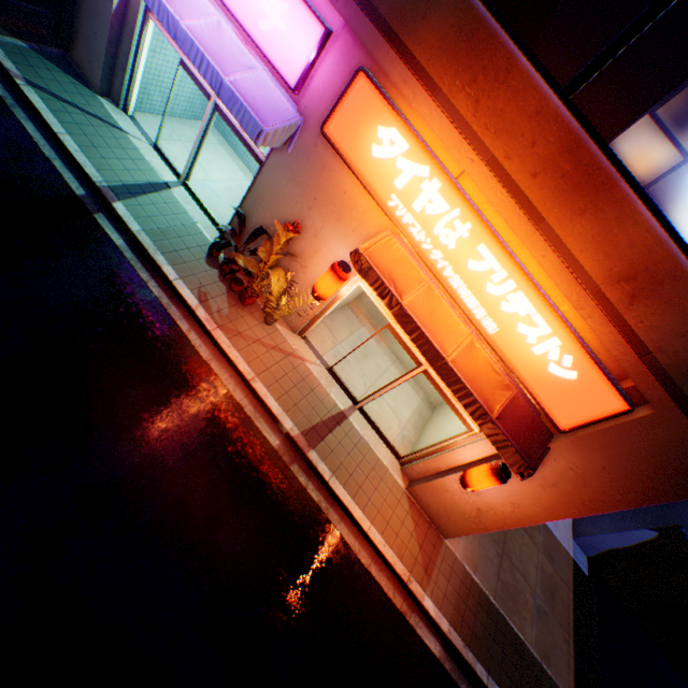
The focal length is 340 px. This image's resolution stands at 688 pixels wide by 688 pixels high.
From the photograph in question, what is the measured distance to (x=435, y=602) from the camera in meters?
7.60

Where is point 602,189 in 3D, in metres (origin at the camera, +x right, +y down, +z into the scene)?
(3.50, -2.09, 4.65)

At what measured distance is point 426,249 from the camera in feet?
20.5

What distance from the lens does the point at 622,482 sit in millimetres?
5977

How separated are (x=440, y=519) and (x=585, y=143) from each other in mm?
8096

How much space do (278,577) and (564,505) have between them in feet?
18.3

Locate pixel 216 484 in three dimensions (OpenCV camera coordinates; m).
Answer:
(-2.30, 2.54, 6.22)

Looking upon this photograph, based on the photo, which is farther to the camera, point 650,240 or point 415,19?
point 415,19

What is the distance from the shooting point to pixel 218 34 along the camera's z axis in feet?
21.6

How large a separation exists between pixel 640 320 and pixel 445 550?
6.74 metres

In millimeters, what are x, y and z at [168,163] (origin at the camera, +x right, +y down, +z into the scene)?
(-4698, -4813, 9195)

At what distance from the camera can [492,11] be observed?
4.61m

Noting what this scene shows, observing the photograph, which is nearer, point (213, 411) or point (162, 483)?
point (162, 483)

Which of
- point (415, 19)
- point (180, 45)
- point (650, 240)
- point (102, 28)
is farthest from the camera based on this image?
point (102, 28)

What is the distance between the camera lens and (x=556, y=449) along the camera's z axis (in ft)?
20.9

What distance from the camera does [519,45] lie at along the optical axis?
4.61 metres

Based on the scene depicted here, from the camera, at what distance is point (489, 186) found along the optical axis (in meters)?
5.29

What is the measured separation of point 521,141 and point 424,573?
8.61 metres

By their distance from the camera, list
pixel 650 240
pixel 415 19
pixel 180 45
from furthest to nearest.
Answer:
pixel 180 45, pixel 415 19, pixel 650 240

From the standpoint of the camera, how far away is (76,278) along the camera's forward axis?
21.3ft

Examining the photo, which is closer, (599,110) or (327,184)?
(599,110)

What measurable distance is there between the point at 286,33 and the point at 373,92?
78.2 inches

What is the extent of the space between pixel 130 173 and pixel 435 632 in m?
12.6
